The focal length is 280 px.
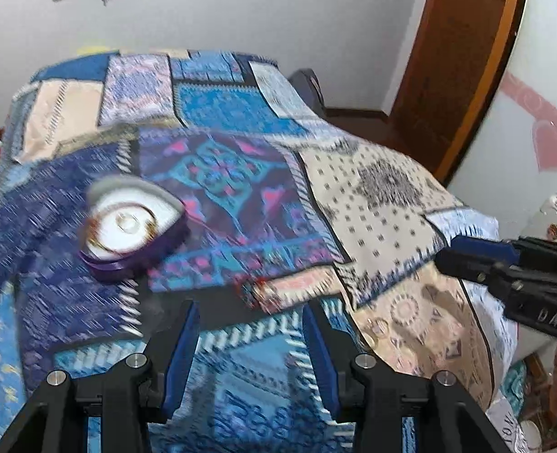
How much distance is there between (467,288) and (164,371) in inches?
11.78

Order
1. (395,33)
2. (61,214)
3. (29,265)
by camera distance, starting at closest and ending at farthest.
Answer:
(29,265) → (61,214) → (395,33)

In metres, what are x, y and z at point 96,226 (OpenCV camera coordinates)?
(-0.159, -0.002, 0.207)

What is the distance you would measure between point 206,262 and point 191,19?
1.409 m

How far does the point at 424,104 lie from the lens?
1.722 meters

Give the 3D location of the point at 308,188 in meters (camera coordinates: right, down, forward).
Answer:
(0.037, -0.047, 0.343)

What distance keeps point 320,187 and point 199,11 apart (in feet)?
4.352

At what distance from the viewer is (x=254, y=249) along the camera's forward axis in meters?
0.267

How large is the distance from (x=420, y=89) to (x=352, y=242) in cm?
201.2

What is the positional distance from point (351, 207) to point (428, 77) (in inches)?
76.65

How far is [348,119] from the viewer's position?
6.633 feet

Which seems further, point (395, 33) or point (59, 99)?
point (395, 33)

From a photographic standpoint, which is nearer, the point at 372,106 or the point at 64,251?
the point at 64,251

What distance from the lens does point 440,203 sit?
33.1 cm

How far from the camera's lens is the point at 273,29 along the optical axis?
1.301 meters

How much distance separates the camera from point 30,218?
200 mm

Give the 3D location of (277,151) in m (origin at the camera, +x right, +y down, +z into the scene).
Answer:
(0.000, -0.098, 0.360)

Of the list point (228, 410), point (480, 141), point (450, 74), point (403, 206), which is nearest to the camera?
point (228, 410)

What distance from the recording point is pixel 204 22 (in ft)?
3.671

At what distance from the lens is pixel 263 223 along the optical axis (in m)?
0.293

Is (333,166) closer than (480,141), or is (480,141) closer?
(333,166)

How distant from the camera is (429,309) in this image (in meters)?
0.233

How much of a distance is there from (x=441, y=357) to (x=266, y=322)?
0.171 m
